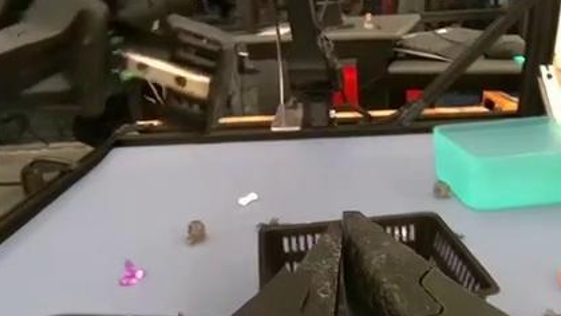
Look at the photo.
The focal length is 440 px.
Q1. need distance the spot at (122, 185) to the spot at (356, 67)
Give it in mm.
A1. 702 mm

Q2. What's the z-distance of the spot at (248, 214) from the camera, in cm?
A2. 49.2 cm

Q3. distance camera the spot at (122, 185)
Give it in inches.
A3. 23.3 in

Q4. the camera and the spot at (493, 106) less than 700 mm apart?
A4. Nope

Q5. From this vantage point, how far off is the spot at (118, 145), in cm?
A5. 77.3 cm

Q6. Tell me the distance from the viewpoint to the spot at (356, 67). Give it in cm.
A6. 109.7 cm

